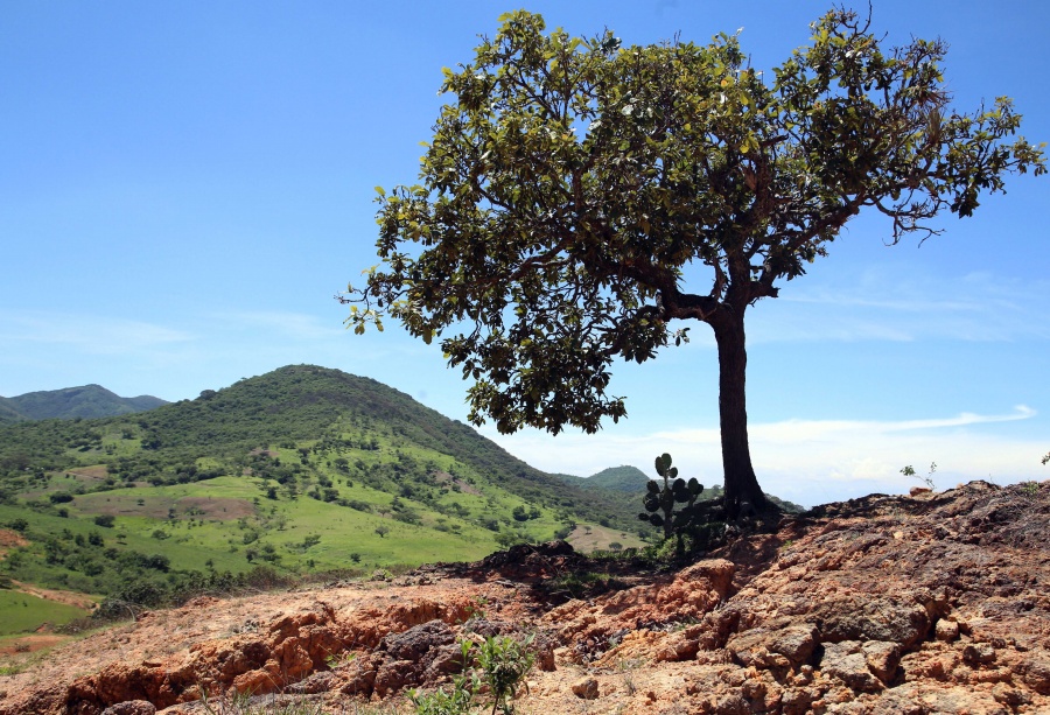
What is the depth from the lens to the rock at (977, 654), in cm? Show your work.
Opposite edges: (962, 654), (996, 654)
True size across the view ≈ 23.6 cm
Apparent size = 996 − 962 = 34 px
Focal length ≈ 730 px
Distance from the camera = focal length × true size / apparent size = 730 × 23.6 / 34 = 506.7 cm
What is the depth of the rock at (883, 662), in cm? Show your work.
Opposite edges: (887, 641), (887, 684)
True size across the view ≈ 30.7 cm
Apparent size = 684 − 641 = 43 px
Distance from the camera = focal length × true size / apparent size = 730 × 30.7 / 43 = 521.2 cm
